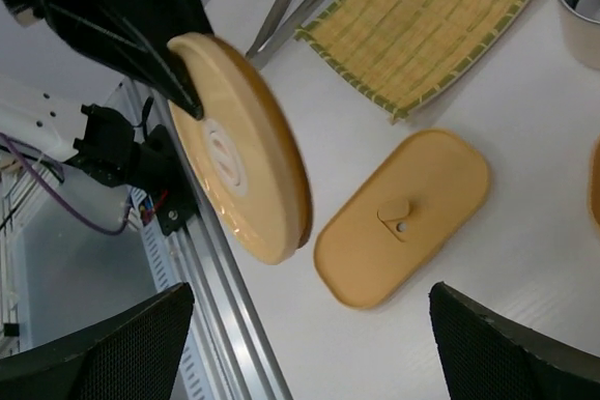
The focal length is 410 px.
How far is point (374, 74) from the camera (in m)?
0.438
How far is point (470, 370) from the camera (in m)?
0.113
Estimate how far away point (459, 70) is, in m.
0.377
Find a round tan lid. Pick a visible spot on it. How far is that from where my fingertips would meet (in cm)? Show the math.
Where the fingertips would meet: pixel (308, 290), depth ≈ 14.9 cm
Round tan lid: pixel (241, 151), depth ≈ 18.3 cm
Ahead = object depth - fingertip depth = 18.3 - 14.9 = 3.4 cm
Right of the fingertips ≈ -3.1 cm
Down from the fingertips ≈ -5.8 cm
Total distance = √(ahead² + right² + down²) = √(3.4² + (-3.1)² + (-5.8)²) = 7.4 cm
